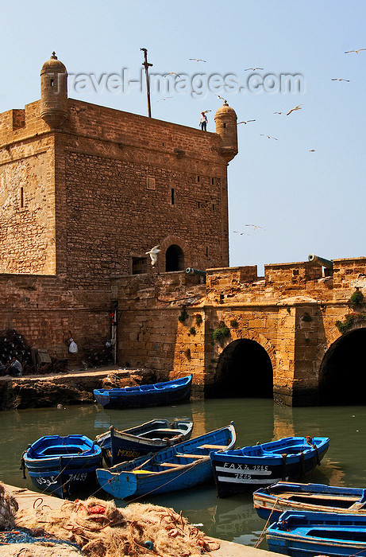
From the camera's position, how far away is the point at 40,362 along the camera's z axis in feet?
69.8

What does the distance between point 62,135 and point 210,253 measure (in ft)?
28.6

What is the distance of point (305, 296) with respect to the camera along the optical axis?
18281 millimetres

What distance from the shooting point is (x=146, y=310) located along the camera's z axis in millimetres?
22719

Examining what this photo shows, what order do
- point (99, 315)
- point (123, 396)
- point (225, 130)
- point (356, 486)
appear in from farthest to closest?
1. point (225, 130)
2. point (99, 315)
3. point (123, 396)
4. point (356, 486)

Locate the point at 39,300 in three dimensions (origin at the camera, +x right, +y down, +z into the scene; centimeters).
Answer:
(-478, 73, 2188)

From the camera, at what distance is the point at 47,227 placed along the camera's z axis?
23.1m

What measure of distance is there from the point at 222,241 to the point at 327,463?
57.4 ft

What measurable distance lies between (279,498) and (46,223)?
16100 mm

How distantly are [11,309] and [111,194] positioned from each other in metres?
6.08

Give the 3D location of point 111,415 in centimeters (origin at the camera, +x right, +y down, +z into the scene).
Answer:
(-199, 381, 1833)

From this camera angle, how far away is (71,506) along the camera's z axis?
7820mm

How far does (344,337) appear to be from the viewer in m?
18.3

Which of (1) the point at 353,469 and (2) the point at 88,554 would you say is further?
(1) the point at 353,469

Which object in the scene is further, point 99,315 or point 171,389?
point 99,315

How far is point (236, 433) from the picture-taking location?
50.2 feet

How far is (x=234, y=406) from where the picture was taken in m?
19.1

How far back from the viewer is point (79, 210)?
2345 centimetres

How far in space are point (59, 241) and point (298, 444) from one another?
1292cm

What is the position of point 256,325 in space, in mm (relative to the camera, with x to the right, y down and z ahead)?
(2171, 1389, 19359)

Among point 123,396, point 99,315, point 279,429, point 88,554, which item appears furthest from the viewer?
point 99,315

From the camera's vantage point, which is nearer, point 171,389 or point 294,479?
point 294,479

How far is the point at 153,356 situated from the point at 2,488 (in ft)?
51.0
